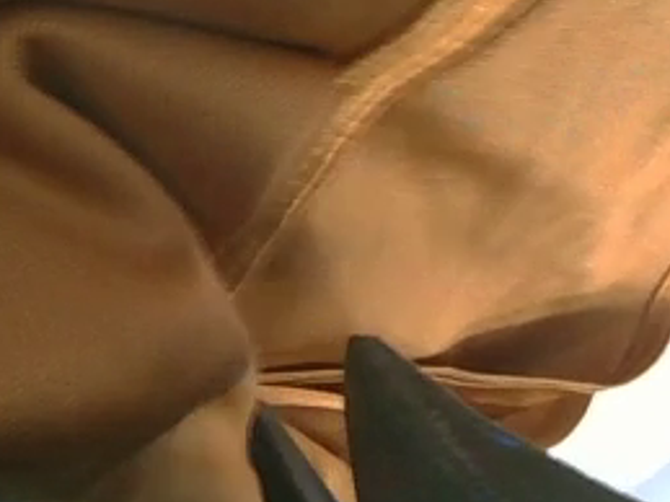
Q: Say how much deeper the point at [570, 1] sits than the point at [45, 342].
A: 43 millimeters
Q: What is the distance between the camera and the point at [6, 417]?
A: 96 millimeters
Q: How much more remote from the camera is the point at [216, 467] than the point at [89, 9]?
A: 51 millimeters
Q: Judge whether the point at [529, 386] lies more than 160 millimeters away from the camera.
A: Yes
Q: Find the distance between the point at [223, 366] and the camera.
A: 120 millimeters
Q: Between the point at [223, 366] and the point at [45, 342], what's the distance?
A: 28 millimeters
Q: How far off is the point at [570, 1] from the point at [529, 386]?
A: 146 millimeters
